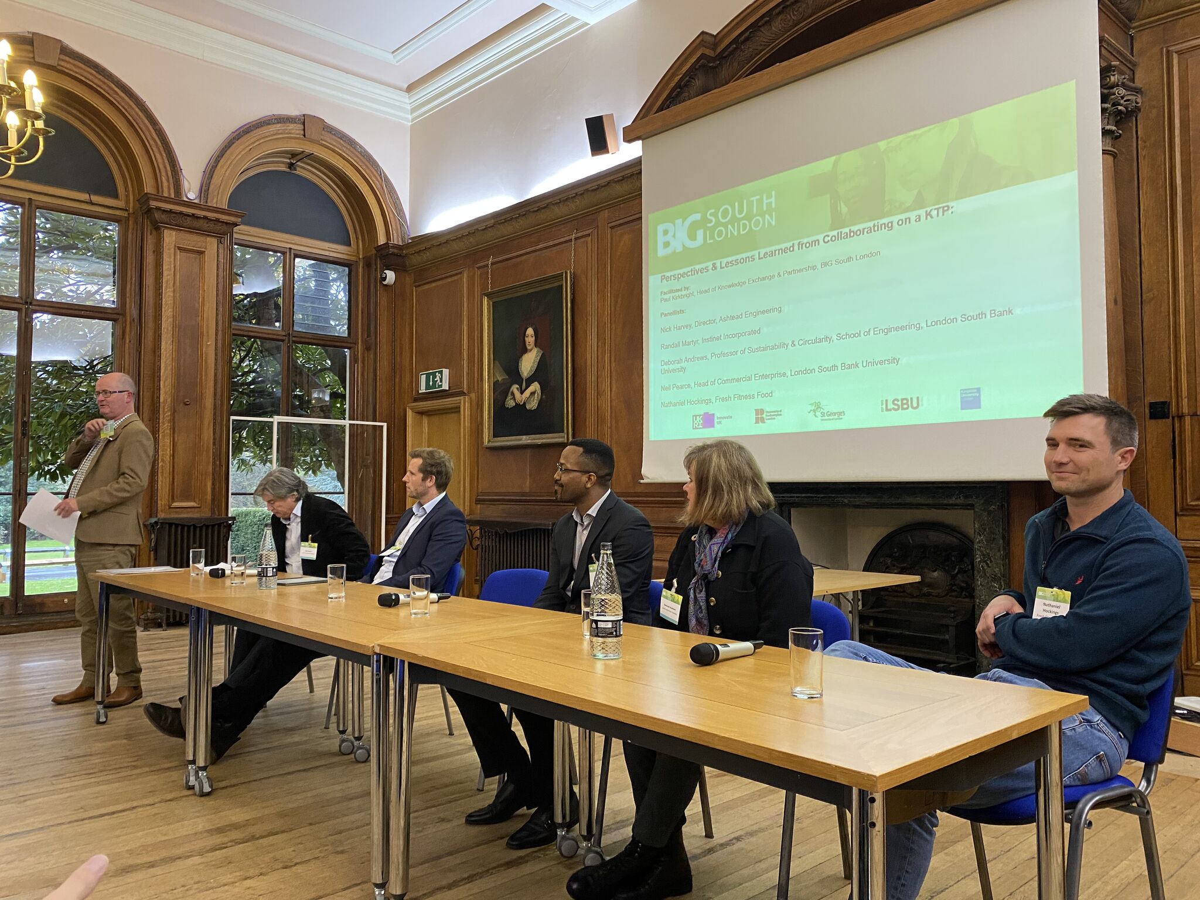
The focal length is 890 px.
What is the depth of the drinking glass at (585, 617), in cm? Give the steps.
Edge pixels: (585, 589), (585, 644)
Physical size parallel to the image plane ≈ 14.6 cm
Apparent size = 644 - 589 = 55 px
Depth = focal length × physical size / apparent size = 890 × 14.6 / 55 = 236.3 cm
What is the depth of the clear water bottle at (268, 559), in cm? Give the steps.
Edge pixels: (269, 521), (267, 589)
Physical size parallel to the image plane ≈ 28.6 cm
Apparent size = √((269 - 267)² + (589 - 521)²) = 68 px
Depth = focal length × physical size / apparent size = 890 × 28.6 / 68 = 374.3 cm
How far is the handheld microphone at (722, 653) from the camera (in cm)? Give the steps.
Edge pixels: (690, 650), (761, 648)
Physical size parallel to the image plane ≈ 16.1 cm
Apparent size = √((761 - 690)² + (650 - 648)²) = 71 px
Depth = focal length × physical size / apparent size = 890 × 16.1 / 71 = 201.8 cm
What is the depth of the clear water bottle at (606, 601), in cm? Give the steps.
Edge pixels: (606, 542), (606, 659)
Physical size parallel to the image plane ≈ 27.9 cm
Apparent size = 659 - 542 = 117 px
Depth = focal length × physical size / apparent size = 890 × 27.9 / 117 = 212.2 cm
